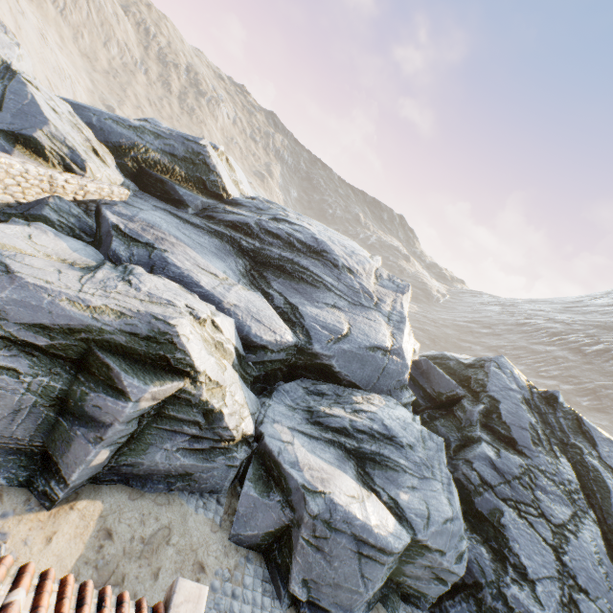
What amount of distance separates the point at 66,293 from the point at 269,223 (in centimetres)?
1122

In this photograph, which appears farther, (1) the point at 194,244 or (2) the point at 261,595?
(1) the point at 194,244

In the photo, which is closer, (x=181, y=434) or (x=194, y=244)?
(x=181, y=434)

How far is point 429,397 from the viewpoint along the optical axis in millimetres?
15992

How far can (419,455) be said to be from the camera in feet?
32.8

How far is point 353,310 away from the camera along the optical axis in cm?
1416

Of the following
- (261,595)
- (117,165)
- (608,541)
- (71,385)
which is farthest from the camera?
(117,165)

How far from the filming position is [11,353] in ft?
17.5

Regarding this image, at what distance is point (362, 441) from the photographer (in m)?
9.67

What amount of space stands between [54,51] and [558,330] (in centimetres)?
13083

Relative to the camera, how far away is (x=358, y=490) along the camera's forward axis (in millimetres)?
8117

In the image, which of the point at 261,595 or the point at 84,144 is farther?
the point at 84,144

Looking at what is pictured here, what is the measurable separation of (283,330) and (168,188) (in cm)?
1075

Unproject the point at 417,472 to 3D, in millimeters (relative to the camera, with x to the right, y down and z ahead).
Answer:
(3418, 5134, 9469)

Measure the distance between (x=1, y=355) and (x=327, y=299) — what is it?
10735mm

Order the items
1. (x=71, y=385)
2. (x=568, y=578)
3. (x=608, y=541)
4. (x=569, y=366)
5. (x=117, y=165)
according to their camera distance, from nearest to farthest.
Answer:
(x=71, y=385), (x=568, y=578), (x=608, y=541), (x=117, y=165), (x=569, y=366)

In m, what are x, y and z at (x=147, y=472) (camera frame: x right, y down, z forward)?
(-3.60, 3.75, 6.92)

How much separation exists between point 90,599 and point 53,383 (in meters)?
4.17

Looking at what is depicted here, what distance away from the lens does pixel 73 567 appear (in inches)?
205

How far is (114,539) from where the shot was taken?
5.87m

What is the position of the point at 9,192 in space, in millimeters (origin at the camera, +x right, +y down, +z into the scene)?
(-9263, -3535, 9547)

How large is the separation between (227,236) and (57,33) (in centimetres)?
10819

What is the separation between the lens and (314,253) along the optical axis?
15.9 metres
